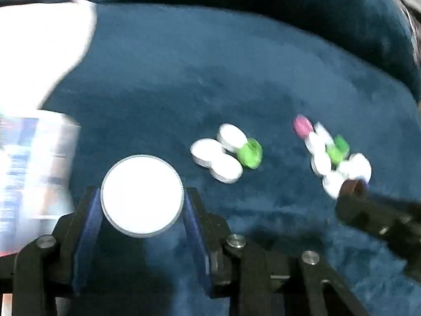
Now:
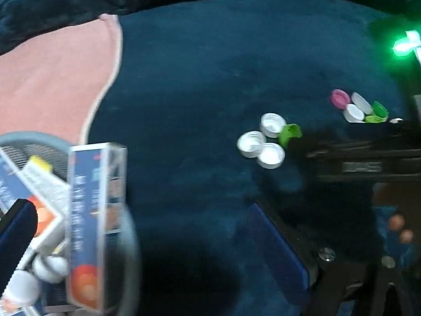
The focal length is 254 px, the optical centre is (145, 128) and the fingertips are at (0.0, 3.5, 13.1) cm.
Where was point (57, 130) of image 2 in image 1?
[8, 102]
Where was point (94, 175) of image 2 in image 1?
[32, 145]
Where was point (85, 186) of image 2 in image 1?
[24, 159]
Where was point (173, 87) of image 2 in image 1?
[134, 81]
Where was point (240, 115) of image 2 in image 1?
[198, 122]
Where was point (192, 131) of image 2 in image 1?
[146, 128]
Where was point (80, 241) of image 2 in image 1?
[10, 222]
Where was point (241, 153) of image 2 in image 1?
[194, 160]
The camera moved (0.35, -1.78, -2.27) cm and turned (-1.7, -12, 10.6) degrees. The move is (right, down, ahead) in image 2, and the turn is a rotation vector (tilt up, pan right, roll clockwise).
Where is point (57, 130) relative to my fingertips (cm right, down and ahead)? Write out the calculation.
Match in image 1: (8, 102)
Lens distortion: significant, but it mostly cancels in the depth
With the camera's turn undone = (8, 102) rotated by (1.7, 12, -10.6) degrees = (67, 116)
Disparity in y = 116 − 130 = -14 px
Pixels from centre = 116 − 128 = -12 px
Depth = (focal length × move down − pixels from centre × move ahead) ÷ disparity = (254 × (-1.78) − (-12) × (-2.27)) ÷ (-14) = (-452.12 − 27.24) ÷ (-14) = -479.36 ÷ (-14) = 34.2 cm
Right of the camera ≈ -12.3 cm
Down from the camera ≈ 0.2 cm
Offset = (right, down, depth) − fingertips = (-12.3, 0.2, 34.2) − (0.0, 3.5, 13.1) = (-12.3, -3.3, 21.1) cm
Would the fingertips close on that exact spot? no
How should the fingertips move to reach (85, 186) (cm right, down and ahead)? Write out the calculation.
Match in image 1: (24, 159)
Lens distortion: too large to triangulate
Estimated depth ≈ 18.4 cm
Right of the camera ≈ -4.5 cm
Down from the camera ≈ 4.3 cm
Offset = (right, down, depth) − fingertips = (-4.5, 4.3, 18.4) − (0.0, 3.5, 13.1) = (-4.5, 0.8, 5.3) cm
Would the fingertips close on that exact spot? no
